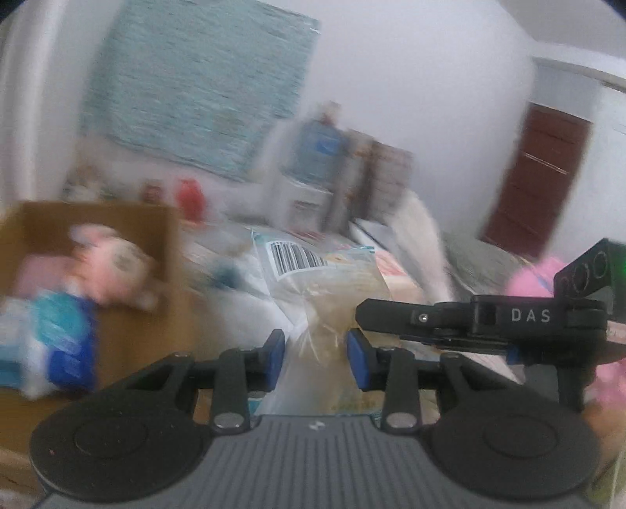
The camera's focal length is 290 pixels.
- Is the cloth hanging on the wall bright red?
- No, the cloth on the wall is a light blue-green.
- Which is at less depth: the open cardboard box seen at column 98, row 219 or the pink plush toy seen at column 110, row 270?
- the pink plush toy
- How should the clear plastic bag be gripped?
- Close the jaws gently on its sides so that the thin plastic doesn't tear.
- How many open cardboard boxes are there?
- Just one
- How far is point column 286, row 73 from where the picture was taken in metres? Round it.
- 1.6 m
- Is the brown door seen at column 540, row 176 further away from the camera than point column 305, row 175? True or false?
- true
